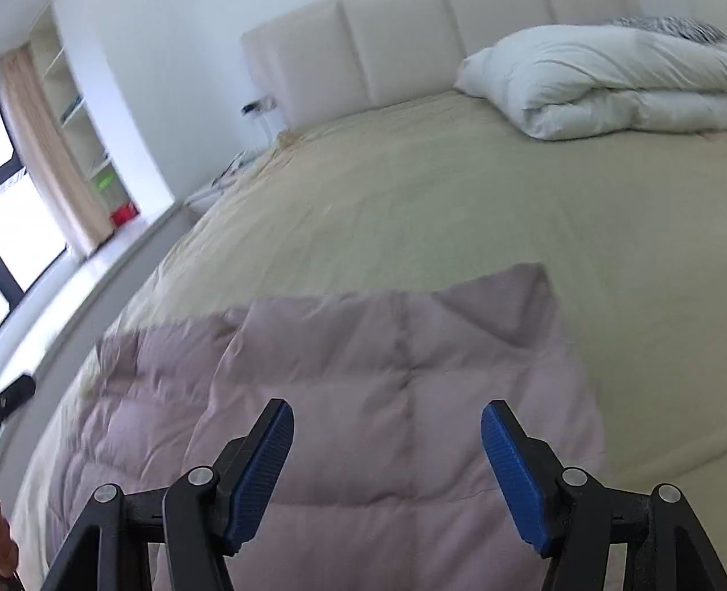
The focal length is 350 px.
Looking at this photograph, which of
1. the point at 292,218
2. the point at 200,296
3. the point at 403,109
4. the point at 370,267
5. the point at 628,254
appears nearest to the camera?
the point at 628,254

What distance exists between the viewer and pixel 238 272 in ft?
1.96

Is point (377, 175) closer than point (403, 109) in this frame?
Yes

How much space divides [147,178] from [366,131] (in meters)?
1.32

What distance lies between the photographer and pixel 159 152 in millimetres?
1573

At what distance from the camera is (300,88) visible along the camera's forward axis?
1420mm

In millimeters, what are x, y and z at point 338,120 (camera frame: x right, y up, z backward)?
(-121, 776, -1441)

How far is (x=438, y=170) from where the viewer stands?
0.66 m

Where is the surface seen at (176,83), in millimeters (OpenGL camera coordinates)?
(-1049, 1181, -1505)

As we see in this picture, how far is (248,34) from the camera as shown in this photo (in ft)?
4.31

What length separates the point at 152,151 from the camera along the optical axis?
60.50 inches

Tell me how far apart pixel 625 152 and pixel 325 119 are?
130.9cm

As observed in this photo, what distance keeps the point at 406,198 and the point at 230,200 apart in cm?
66.0

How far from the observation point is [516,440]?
3.33 inches

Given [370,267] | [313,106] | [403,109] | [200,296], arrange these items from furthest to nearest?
[313,106] → [403,109] → [200,296] → [370,267]

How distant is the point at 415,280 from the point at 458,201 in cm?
20.0

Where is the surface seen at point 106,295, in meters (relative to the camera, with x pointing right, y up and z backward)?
(-1.119, 0.022, -1.240)

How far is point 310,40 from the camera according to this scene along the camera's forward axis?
1.27 m

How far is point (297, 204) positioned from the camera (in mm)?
760

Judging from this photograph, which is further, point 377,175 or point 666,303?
point 377,175

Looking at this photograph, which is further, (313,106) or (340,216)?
(313,106)

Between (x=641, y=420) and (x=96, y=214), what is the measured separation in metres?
2.61

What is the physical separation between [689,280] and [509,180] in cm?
35.1
